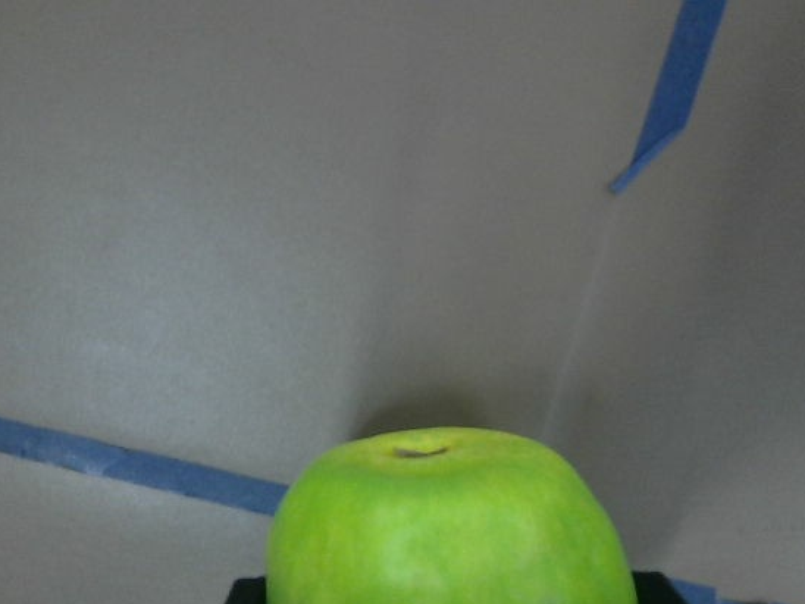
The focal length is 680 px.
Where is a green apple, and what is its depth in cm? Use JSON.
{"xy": [448, 569], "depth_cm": 12.8}
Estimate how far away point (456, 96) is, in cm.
16.4
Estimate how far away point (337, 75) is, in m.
0.164
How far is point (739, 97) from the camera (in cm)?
16.2
